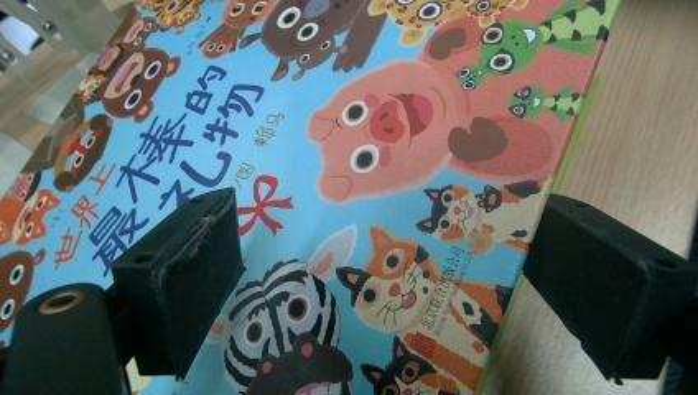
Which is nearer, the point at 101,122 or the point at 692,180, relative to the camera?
the point at 692,180

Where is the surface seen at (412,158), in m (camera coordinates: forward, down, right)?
(0.094, -0.010, 0.017)

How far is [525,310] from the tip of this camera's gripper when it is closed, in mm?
60

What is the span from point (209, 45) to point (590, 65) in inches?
6.19

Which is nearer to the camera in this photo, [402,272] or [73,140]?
[402,272]

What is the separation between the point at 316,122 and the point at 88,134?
0.15 metres

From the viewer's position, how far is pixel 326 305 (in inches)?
3.43

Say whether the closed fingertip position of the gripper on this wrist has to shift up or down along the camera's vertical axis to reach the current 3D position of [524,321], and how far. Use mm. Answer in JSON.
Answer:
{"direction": "down", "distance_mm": 34}

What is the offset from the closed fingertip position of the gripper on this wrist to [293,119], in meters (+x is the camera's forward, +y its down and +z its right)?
(0.009, -0.034, -0.028)

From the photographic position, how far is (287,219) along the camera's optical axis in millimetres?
102

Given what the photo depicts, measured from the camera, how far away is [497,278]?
0.07 meters

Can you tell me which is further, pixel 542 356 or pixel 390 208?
pixel 542 356

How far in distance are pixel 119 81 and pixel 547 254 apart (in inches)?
8.69

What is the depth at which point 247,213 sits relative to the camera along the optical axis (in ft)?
0.36

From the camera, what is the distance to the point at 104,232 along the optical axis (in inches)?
5.85

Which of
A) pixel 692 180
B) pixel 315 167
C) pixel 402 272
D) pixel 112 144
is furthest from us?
pixel 112 144

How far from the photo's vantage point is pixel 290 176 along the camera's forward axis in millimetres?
109

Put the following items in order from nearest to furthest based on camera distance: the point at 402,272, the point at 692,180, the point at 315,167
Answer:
the point at 402,272, the point at 315,167, the point at 692,180

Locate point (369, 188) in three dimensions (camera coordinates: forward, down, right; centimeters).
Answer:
(9.6, -0.3, 0.5)

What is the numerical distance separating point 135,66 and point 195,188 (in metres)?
0.11

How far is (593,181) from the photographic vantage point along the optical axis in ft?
0.46

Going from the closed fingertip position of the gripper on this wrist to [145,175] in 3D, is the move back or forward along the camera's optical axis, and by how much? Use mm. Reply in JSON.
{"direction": "forward", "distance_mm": 39}

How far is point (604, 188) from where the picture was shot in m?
0.14

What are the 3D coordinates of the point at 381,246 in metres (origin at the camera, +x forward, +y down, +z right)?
(0.088, 0.012, 0.008)

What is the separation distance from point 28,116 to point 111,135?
0.22 meters

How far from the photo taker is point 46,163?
7.67 inches

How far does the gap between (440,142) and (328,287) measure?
47mm
